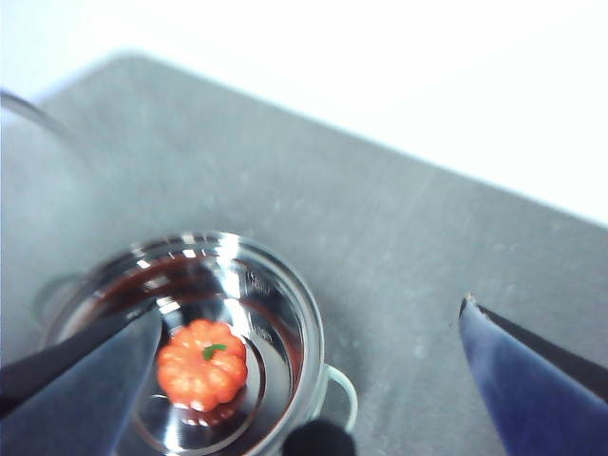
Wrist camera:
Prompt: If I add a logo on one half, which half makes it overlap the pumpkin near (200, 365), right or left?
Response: Left

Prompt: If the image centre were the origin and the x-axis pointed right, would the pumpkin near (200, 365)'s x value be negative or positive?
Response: Negative

